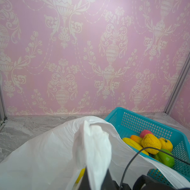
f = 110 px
<question>Am I right that the point at (182,179) is closer to the camera than the point at (142,126), or not? Write 1 for yes and 0 for no.</question>
<answer>1</answer>
<question>depth from camera for the teal basket at (127,115)
Say it as you would aloud.</question>
<answer>sixty-three centimetres</answer>
<question>distance from camera to the point at (131,103)? Say it as you would aloud.</question>
<answer>eighty-two centimetres</answer>
<question>For this image, determine the depth of the point at (109,10). Say it as you would aloud.</question>
<answer>fifty-four centimetres</answer>
<question>If I'm looking through this camera, how far away is the point at (141,119)? Say it as you would aloud.</question>
<answer>fifty-nine centimetres</answer>
<question>Which has the larger distance to the camera, the point at (135,79) or the point at (154,147)?</question>
<answer>the point at (135,79)</answer>
